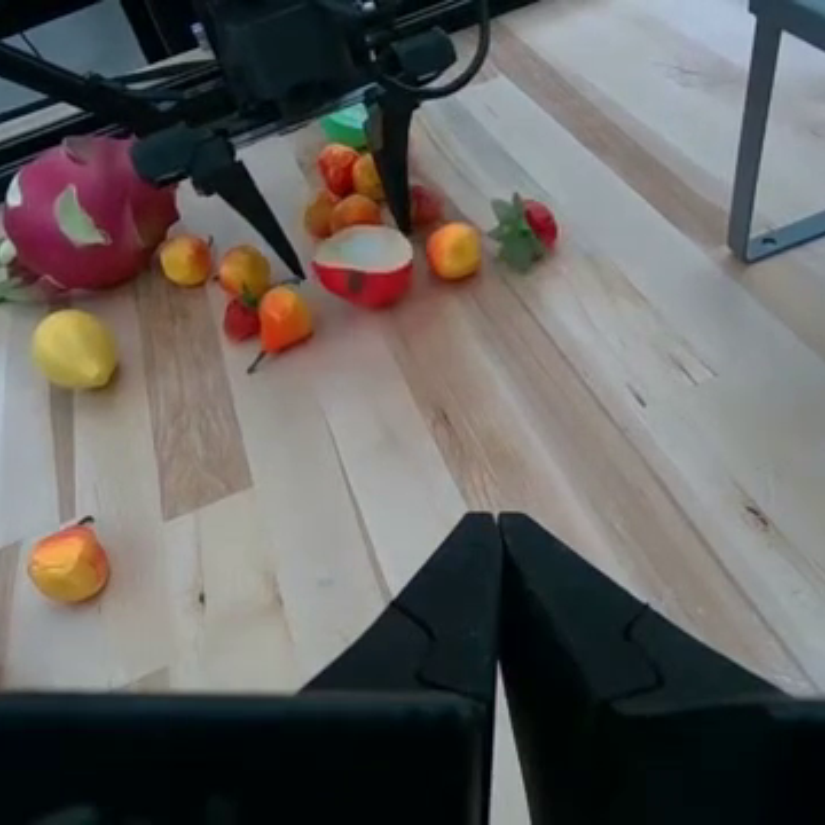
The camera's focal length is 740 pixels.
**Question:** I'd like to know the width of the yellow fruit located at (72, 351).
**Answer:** Approximately 1.7 inches

